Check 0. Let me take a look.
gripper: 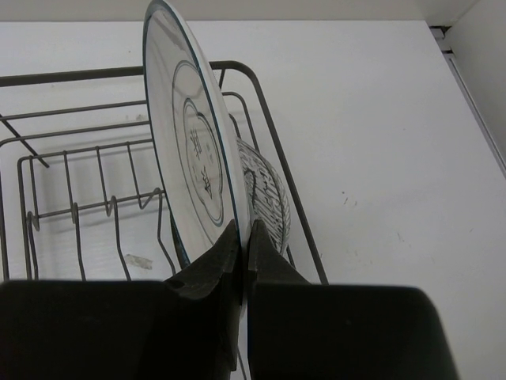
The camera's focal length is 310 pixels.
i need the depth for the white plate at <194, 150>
0.194 m
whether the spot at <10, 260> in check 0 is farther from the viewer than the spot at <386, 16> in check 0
no
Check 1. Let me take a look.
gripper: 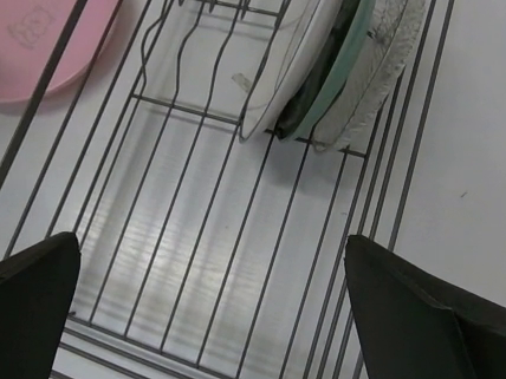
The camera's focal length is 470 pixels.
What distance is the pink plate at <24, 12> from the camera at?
0.457 m
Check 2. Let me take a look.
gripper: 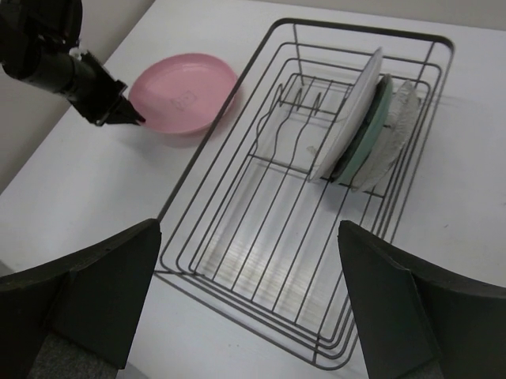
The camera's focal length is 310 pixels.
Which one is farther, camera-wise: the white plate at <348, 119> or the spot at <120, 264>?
the white plate at <348, 119>
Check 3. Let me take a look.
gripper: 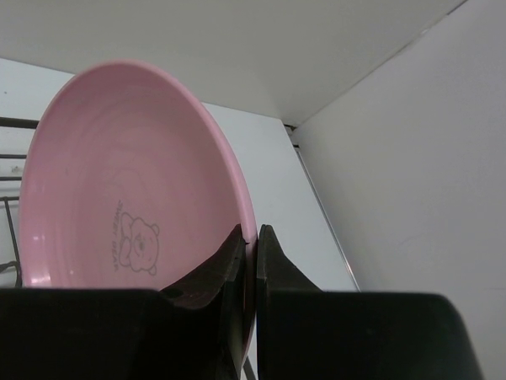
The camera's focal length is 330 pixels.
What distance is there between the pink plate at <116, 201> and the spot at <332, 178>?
0.627 m
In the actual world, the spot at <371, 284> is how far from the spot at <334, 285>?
0.143 m
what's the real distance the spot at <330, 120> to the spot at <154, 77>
0.661 m
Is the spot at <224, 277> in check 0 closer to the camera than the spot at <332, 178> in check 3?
yes
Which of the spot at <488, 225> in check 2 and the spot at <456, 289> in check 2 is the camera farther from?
the spot at <488, 225> in check 2
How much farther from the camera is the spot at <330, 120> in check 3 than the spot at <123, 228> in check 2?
0.263 m
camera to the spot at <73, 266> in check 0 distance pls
0.299 m
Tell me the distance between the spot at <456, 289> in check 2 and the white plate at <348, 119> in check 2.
0.264 m
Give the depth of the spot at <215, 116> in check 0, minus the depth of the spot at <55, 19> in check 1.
-0.337 m
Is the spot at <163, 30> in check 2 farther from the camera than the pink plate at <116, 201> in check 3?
yes
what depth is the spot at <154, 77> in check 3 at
0.157 m
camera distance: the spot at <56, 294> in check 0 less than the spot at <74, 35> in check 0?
yes
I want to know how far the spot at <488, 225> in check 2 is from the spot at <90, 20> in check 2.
0.829 m
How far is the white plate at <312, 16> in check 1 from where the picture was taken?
0.250 m
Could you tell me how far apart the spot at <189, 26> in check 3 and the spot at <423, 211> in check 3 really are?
0.528 m
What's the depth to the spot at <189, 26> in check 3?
0.433 m
